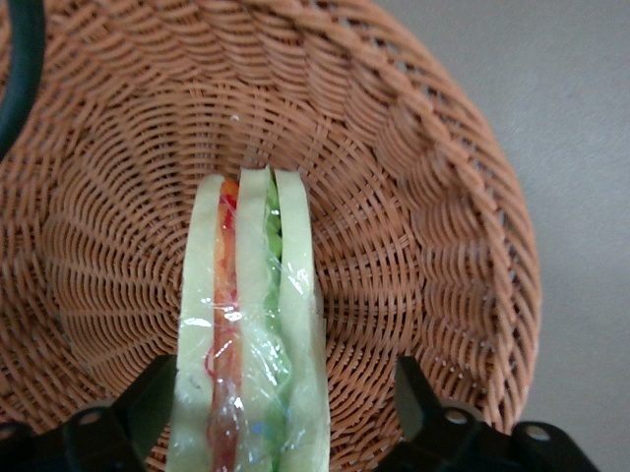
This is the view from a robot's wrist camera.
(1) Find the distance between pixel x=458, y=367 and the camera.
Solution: 0.169m.
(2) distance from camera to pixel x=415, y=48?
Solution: 0.129m.
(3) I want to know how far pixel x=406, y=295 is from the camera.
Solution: 0.190m.
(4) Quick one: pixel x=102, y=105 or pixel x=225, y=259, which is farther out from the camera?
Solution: Pixel x=102, y=105.
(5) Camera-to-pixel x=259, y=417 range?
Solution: 0.123m.
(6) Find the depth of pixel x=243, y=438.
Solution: 0.121m.
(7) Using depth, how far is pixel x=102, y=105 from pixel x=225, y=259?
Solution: 0.114m.
